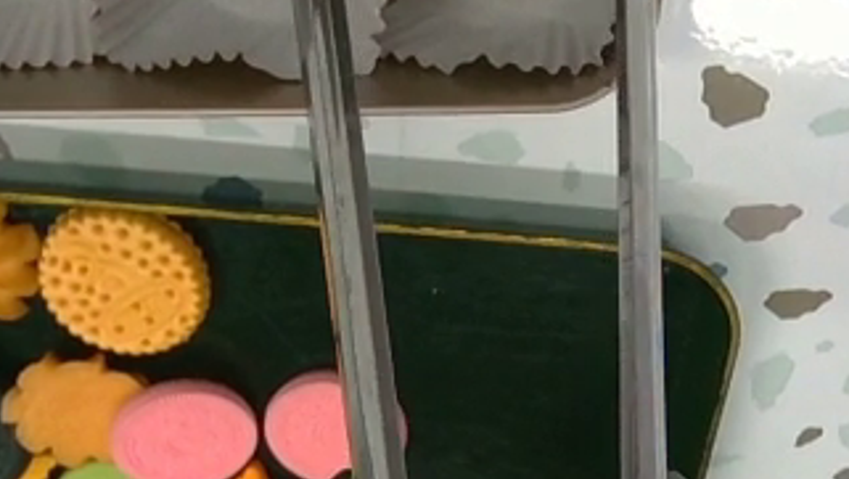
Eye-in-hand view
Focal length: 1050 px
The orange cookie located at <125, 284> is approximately 4.8 cm in width.
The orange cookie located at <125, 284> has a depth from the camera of 29.4 cm.
